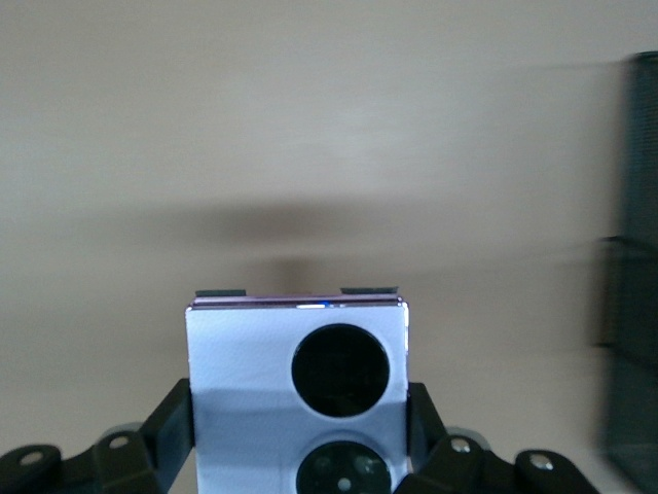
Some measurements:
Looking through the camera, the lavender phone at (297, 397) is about 131 millimetres away.
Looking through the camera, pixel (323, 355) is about 129 millimetres away.
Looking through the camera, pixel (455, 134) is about 296 millimetres away.
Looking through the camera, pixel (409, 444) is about 138 millimetres away.
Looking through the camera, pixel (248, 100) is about 287 millimetres away.
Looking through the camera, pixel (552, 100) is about 294 millimetres away.
